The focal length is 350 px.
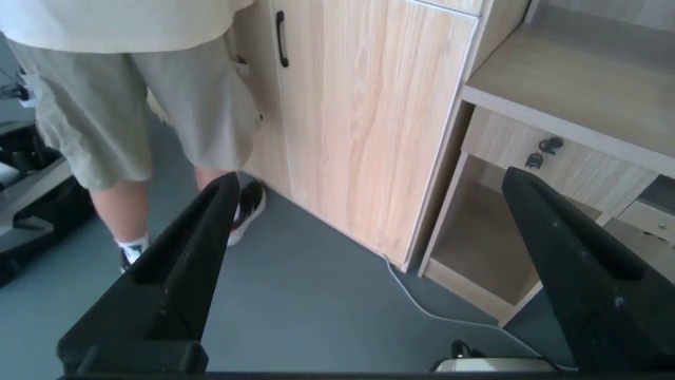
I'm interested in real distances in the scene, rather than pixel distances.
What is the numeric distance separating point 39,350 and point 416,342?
38.47 inches

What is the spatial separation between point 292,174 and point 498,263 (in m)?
0.63

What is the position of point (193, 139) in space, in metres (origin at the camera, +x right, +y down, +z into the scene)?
(-0.296, -0.119, 0.722)

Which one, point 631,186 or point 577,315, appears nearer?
point 577,315

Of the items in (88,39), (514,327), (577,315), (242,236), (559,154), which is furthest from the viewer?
(242,236)

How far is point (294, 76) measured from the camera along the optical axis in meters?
0.77

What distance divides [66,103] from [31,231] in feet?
2.06

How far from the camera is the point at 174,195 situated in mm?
1186

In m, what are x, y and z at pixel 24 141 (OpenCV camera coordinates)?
(-0.961, -0.171, 1.073)

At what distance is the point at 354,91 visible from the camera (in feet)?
2.31

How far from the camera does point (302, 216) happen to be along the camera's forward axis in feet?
3.76

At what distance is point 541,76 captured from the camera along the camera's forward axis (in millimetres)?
593

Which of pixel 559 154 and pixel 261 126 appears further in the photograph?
pixel 261 126

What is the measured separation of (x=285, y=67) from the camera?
2.510 feet

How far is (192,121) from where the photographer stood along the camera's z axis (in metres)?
0.69

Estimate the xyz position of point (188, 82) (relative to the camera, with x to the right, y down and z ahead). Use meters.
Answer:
(-0.267, -0.207, 0.626)

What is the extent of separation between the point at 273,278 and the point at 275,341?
178 millimetres

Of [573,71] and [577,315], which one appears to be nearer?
[577,315]

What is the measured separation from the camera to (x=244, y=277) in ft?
3.37

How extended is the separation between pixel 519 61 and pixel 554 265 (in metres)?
0.65

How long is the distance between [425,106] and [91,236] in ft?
3.52

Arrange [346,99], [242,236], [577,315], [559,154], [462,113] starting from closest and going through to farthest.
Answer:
[577,315], [559,154], [462,113], [346,99], [242,236]

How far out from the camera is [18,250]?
0.99 m
